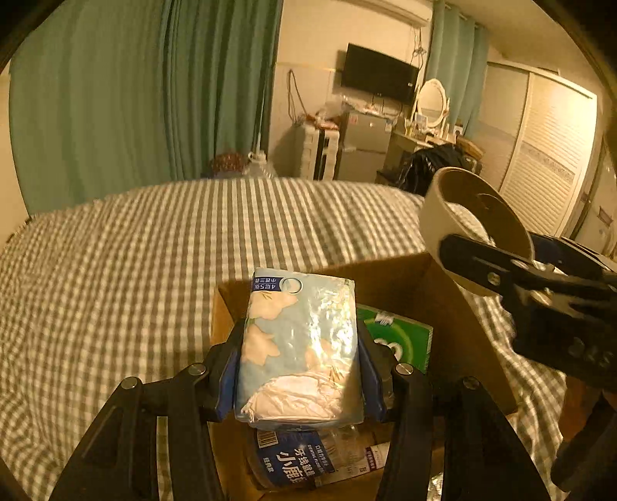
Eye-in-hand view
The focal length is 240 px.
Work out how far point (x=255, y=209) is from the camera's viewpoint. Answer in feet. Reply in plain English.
Point (x=255, y=209) sits about 1.4 ft away.
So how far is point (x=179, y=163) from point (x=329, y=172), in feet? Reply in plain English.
approx 4.4 ft
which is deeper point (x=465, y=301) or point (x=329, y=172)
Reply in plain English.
Point (x=329, y=172), it's more distant.
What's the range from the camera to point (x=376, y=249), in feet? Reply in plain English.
Maybe 1.2 ft.
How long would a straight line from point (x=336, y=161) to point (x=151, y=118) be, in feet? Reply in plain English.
I'd say 4.9 ft.
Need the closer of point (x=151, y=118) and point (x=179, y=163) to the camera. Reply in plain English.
Point (x=151, y=118), by the look of it.
